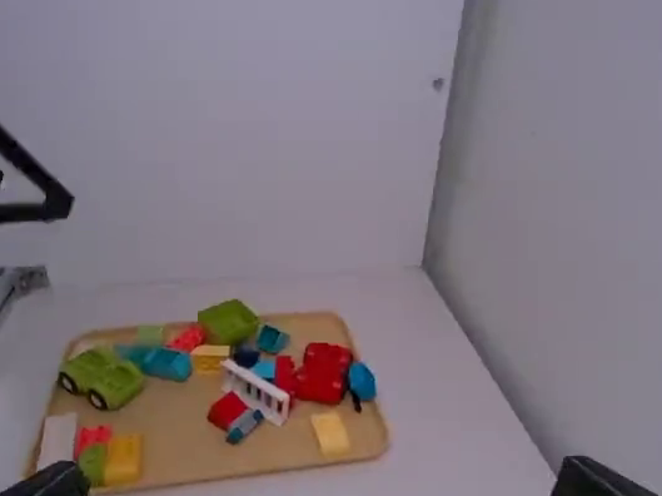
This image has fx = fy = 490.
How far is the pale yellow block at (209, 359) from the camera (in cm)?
63.8
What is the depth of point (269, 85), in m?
0.677
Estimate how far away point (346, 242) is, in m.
0.832
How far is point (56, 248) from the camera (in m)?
0.755
